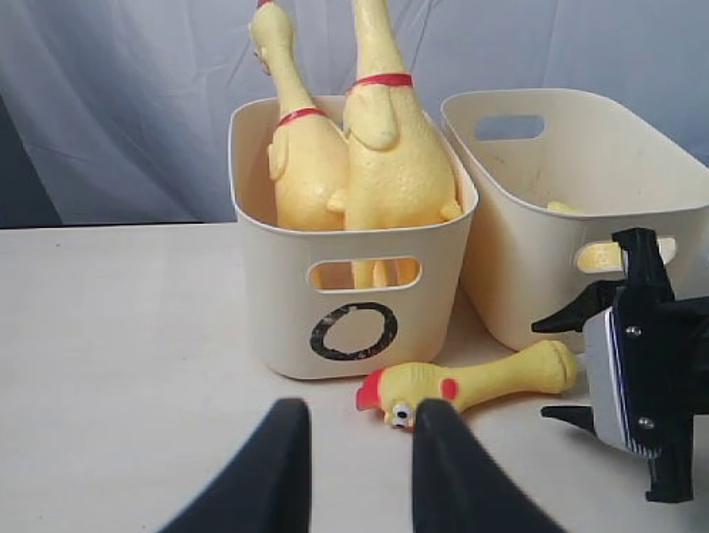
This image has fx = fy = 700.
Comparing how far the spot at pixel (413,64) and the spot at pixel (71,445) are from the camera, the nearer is the spot at pixel (71,445).
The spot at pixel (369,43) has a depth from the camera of 0.544 m.
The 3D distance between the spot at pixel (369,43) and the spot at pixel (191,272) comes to 0.272 m.
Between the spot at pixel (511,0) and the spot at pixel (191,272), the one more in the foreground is the spot at pixel (191,272).
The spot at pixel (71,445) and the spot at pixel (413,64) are 0.559 m apart.
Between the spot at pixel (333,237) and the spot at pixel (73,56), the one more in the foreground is the spot at pixel (333,237).
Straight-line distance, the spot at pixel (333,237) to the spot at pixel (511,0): 0.475 m.
